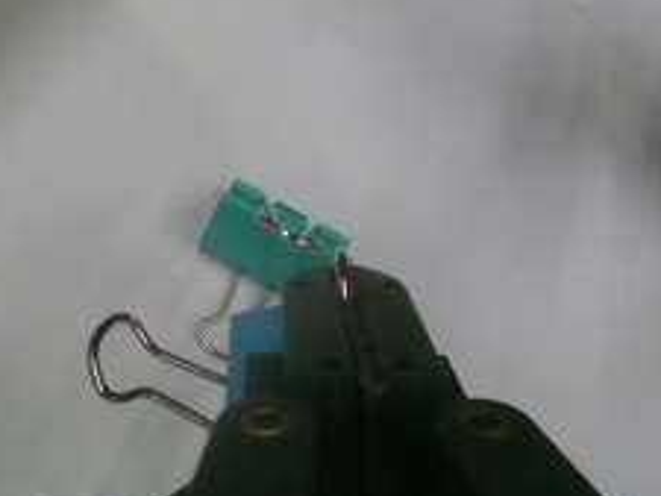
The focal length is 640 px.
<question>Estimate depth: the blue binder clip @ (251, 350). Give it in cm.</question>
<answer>10.3 centimeters.</answer>
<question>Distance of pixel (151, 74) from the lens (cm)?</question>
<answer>21.5 centimeters.</answer>
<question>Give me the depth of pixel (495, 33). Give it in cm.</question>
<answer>31.1 centimeters.</answer>
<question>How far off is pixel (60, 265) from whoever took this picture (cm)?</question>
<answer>16.8 centimeters.</answer>
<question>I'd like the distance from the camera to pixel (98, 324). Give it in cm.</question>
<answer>16.4 centimeters.</answer>
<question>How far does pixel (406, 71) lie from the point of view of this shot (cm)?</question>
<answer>27.1 centimeters.</answer>
